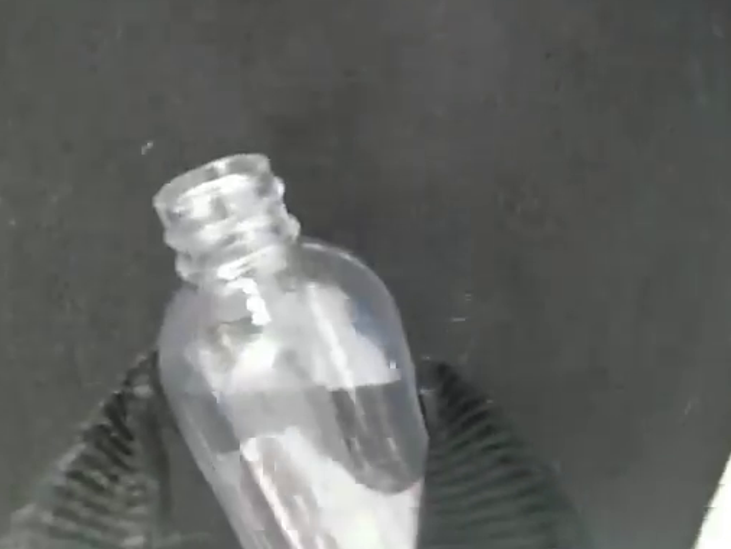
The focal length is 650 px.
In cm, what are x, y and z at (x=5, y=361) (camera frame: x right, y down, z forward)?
(-7.1, 1.7, 12.5)

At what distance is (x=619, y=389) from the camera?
0.158 meters

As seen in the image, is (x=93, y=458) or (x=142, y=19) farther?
(x=142, y=19)

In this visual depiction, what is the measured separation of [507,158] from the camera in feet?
0.450

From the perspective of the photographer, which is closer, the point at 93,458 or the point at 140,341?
the point at 93,458

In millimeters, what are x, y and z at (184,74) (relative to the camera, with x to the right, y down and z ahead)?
(-33, -37, 119)

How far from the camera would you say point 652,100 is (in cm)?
14.1

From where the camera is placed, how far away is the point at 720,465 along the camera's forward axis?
17.1 centimetres

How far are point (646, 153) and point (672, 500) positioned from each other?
8.8 centimetres

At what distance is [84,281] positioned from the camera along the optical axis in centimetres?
12.5

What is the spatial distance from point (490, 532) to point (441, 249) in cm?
6.6

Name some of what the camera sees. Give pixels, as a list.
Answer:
- uncapped bottle [282,314]

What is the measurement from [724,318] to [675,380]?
0.059 feet

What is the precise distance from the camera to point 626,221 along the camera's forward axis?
147mm

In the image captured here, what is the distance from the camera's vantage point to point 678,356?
0.159 meters

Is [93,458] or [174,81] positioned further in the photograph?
[174,81]

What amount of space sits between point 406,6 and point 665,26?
5.3 centimetres

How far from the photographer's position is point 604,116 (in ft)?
0.457
